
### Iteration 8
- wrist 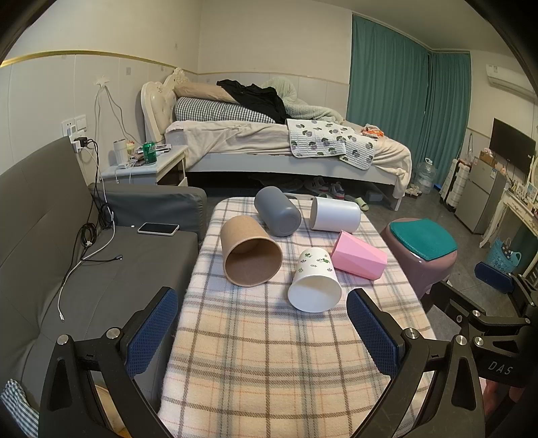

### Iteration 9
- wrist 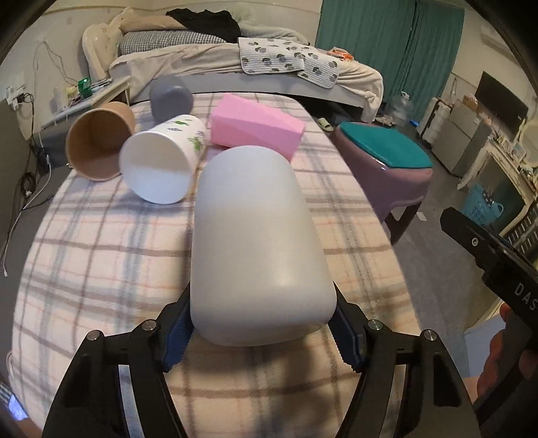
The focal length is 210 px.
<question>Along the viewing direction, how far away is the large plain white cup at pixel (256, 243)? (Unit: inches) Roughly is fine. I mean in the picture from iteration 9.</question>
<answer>About 3 inches</answer>
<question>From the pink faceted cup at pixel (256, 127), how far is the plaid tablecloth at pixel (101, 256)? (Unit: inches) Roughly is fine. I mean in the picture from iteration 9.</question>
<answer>About 8 inches</answer>
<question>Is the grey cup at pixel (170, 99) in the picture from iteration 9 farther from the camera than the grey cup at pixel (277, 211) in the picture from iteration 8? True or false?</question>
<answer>False</answer>
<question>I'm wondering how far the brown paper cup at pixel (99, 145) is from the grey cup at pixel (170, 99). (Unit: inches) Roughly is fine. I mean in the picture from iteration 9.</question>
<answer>About 5 inches</answer>
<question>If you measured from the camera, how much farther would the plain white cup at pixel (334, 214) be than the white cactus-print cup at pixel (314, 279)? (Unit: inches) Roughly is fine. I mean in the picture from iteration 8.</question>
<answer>About 6 inches</answer>
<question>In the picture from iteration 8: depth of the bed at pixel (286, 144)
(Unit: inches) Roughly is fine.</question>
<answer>About 53 inches</answer>
